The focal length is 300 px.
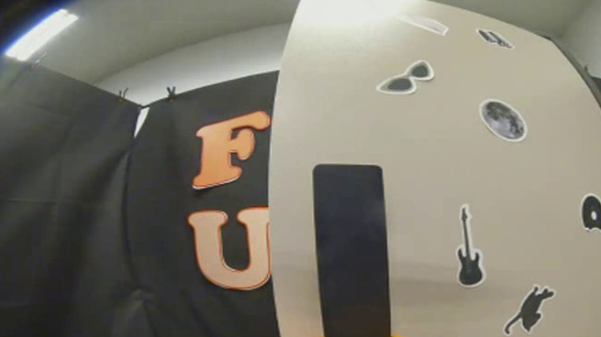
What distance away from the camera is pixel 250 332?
74.4 cm

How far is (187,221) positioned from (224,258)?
0.188 metres

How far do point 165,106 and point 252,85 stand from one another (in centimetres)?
39.1

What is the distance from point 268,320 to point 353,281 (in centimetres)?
78.3

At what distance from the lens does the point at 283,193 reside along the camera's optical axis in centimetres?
17.6

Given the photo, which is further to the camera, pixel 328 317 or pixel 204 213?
pixel 204 213

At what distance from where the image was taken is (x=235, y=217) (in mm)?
862

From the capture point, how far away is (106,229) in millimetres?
795

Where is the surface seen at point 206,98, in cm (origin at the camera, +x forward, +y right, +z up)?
(109.7, -37.6, 32.7)

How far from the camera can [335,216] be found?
13.1 centimetres

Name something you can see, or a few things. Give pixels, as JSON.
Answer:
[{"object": "door", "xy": [502, 191]}]

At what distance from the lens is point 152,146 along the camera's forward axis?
1023 mm

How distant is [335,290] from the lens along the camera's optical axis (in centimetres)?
11.8

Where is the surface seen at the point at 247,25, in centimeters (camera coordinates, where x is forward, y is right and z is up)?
(163.8, -37.9, 105.1)

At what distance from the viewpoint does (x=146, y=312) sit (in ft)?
2.414

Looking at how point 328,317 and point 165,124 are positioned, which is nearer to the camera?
point 328,317

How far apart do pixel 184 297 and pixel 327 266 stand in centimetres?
87.8

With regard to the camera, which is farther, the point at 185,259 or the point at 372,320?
the point at 185,259
